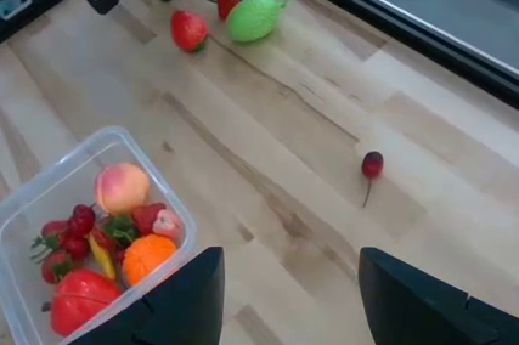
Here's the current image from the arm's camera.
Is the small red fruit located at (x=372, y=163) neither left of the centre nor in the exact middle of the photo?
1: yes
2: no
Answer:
1
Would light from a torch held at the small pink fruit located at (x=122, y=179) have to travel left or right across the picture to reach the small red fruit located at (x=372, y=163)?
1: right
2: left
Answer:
1
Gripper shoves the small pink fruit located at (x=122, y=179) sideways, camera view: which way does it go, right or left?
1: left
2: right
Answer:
1
